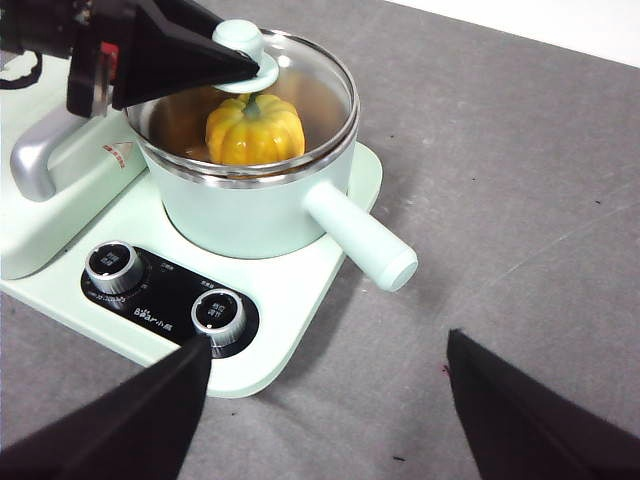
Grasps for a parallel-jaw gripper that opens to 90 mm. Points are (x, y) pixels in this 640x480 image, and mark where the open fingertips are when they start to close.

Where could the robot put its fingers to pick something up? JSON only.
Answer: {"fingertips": [[179, 335], [260, 309]]}

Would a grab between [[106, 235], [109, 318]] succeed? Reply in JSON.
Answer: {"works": true}

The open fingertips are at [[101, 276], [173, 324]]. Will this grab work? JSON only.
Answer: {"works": false, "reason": "finger_hits_object"}

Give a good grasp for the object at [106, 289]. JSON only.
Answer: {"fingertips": [[87, 243], [152, 302]]}

